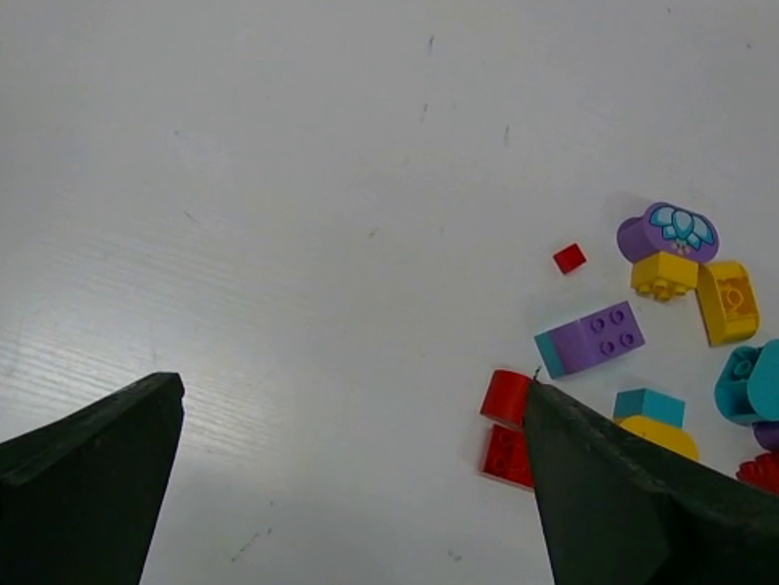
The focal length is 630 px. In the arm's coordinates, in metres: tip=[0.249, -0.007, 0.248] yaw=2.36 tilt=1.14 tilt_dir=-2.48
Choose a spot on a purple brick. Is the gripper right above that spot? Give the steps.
Purple brick: pixel (672, 229)
Spot straight below the gripper: (262, 445)
Gap right in the image ≈ 0.276 m
Gap up in the image ≈ 0.152 m
Image right, in the arm's axes = (cos(yaw), sin(yaw)) = (cos(2.36), sin(2.36)) = (-0.710, 0.704)
Image up, in the arm's axes = (-sin(yaw), cos(yaw)) = (-0.704, -0.710)
Move = gap right · image right + gap up · image up = 0.276 · (-0.710, 0.704) + 0.152 · (-0.704, -0.710) = (-0.303, 0.086) m
New position = tip + move = (0.249, -0.007) + (-0.303, 0.086) = (-0.054, 0.079) m
Distance to move = √((-0.303)² + 0.086²) = 0.315 m
Lined up (within 0.02 m)? 0.315 ≥ 0.02, so no
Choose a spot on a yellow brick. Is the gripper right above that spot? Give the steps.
Yellow brick: pixel (660, 277)
Spot straight below the gripper: (262, 445)
Gap right in the image ≈ 0.265 m
Gap up in the image ≈ 0.116 m
Image right, in the arm's axes = (cos(yaw), sin(yaw)) = (cos(2.36), sin(2.36)) = (-0.710, 0.704)
Image up, in the arm's axes = (-sin(yaw), cos(yaw)) = (-0.704, -0.710)
Move = gap right · image right + gap up · image up = 0.265 · (-0.710, 0.704) + 0.116 · (-0.704, -0.710) = (-0.270, 0.104) m
New position = tip + move = (0.249, -0.007) + (-0.270, 0.104) = (-0.021, 0.097) m
Distance to move = √((-0.270)² + 0.104²) = 0.289 m
Lined up (within 0.02 m)? 0.289 ≥ 0.02, so no
